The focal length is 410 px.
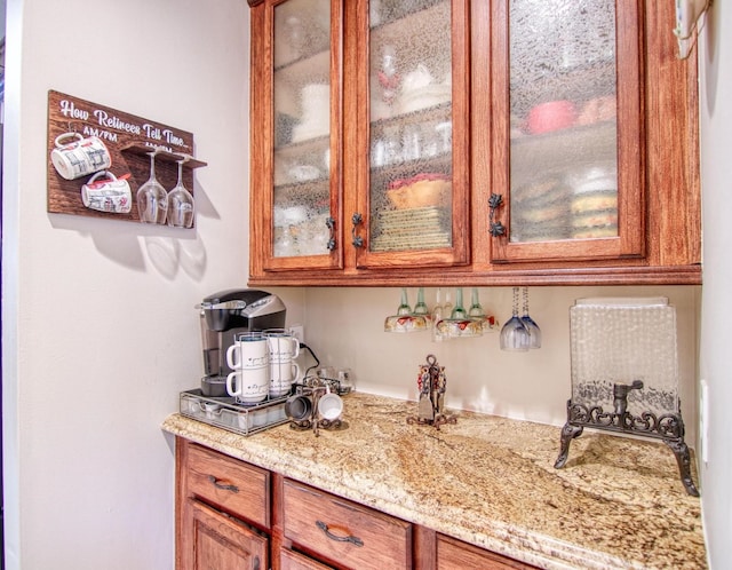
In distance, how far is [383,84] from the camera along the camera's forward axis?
4.37 feet

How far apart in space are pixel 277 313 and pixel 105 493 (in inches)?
29.8

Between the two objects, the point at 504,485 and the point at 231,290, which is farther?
the point at 231,290

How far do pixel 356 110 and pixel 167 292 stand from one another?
2.92 feet

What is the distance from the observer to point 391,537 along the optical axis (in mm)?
911

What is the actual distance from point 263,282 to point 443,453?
937 mm

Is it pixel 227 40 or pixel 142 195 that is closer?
pixel 142 195

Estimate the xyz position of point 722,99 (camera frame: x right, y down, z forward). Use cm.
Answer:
(50, -26, 58)

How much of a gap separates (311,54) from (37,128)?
0.89 metres

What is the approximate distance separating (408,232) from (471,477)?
2.26ft

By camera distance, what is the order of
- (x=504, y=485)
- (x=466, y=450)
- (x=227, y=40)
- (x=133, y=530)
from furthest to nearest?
(x=227, y=40) > (x=133, y=530) > (x=466, y=450) > (x=504, y=485)

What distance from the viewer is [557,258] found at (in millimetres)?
1014

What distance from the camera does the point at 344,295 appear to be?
181cm

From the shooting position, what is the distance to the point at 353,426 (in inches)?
52.3

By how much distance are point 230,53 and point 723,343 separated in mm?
1773

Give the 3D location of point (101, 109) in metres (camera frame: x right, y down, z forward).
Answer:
(-0.81, -0.54, 1.26)

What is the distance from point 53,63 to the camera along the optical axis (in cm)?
118

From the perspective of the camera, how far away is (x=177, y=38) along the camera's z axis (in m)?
1.47

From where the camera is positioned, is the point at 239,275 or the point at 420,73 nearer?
the point at 420,73

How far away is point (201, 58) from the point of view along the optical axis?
1541mm

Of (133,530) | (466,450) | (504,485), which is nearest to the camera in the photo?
(504,485)

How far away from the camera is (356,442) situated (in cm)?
119

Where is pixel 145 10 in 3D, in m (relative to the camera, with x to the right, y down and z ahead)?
(-0.74, -0.92, 1.38)
